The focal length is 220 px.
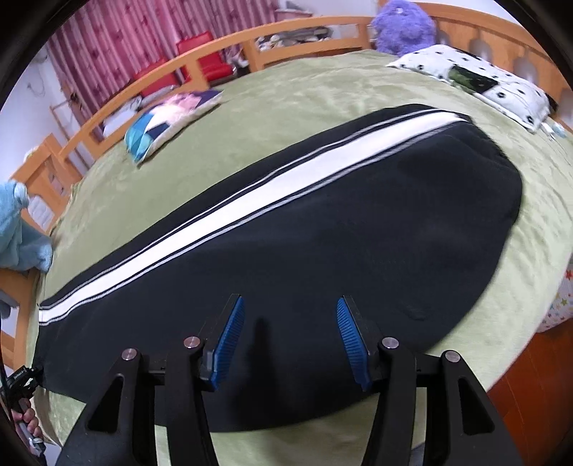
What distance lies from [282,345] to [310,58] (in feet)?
3.934

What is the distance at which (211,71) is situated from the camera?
128.2 centimetres

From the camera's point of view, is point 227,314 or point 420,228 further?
point 420,228

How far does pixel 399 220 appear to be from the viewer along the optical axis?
177mm

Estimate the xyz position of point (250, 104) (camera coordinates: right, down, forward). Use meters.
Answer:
(-0.117, -0.402, 0.536)

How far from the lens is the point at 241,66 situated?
1.331 metres

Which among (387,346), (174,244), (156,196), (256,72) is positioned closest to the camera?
(387,346)

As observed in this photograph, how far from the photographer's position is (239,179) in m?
0.255

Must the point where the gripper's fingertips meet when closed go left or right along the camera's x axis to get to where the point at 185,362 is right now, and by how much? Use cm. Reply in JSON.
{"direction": "left", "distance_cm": 3.8}

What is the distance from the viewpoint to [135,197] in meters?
0.388

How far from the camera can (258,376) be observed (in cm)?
14.1

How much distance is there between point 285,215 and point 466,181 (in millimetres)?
192

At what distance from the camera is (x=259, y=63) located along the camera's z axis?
2.561 ft

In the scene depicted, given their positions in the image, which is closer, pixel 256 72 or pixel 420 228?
pixel 420 228

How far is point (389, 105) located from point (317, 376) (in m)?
0.489

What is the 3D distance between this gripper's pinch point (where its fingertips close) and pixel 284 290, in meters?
0.043

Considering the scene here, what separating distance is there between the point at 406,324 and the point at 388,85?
0.628 m

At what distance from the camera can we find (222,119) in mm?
505

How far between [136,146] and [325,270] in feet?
2.086

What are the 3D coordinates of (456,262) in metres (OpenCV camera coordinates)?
(0.134, 0.015, 0.142)

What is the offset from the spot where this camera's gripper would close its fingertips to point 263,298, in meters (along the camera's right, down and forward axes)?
(-0.023, 0.007, 0.044)

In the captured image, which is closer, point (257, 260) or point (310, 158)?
point (257, 260)

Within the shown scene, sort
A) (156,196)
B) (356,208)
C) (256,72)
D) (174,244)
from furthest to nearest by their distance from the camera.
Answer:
(256,72) > (156,196) > (174,244) > (356,208)

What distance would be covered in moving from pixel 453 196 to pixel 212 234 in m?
0.252

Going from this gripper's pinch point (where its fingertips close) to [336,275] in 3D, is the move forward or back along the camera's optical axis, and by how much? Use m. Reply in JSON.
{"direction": "forward", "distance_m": 0.038}

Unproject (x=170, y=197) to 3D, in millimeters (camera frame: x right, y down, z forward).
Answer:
(-210, -80, 337)

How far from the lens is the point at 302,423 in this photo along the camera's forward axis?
123 mm
